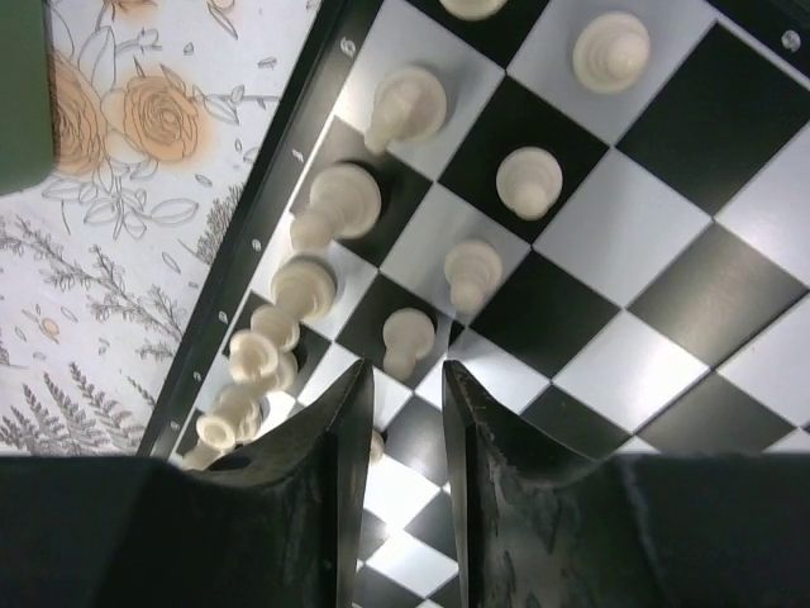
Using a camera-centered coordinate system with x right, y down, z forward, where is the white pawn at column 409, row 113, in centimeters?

(0.0, -3.9, 9.8)

